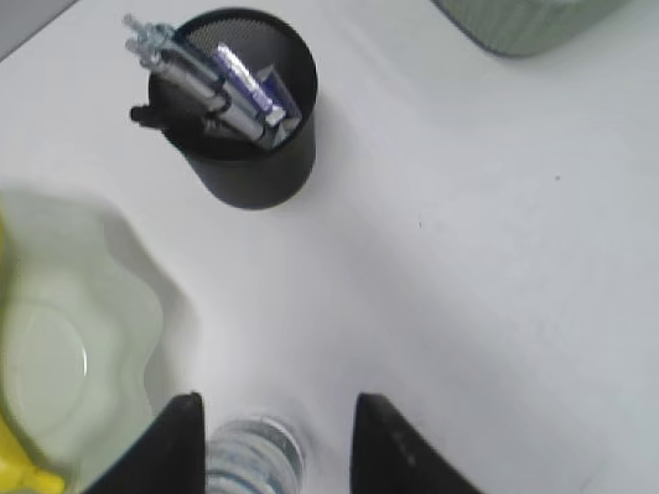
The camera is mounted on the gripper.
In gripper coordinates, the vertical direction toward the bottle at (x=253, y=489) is down.
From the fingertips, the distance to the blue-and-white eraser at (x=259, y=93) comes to 235 mm.
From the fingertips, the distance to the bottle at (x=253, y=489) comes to 125 mm.
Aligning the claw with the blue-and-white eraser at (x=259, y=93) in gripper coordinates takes 6 mm left and 50 mm up.
